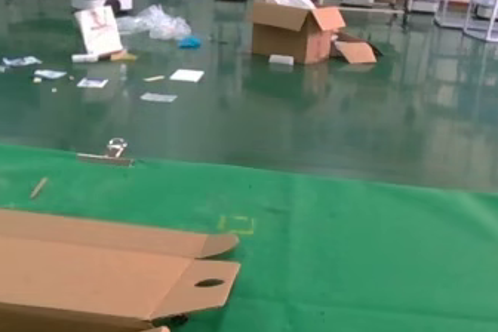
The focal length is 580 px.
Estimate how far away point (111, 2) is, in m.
4.697
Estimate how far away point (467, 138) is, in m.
3.018
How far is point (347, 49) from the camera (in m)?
4.224
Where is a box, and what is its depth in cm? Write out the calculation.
Location: (294, 31)
Opposite edges: (253, 29), (331, 36)
Span in the image = √((331 - 253)² + (36 - 29)²) = 78 px
Physical span ≈ 56.0 cm
Depth = focal length · physical span / span in the image = 580 · 56.0 / 78 = 416.4 cm
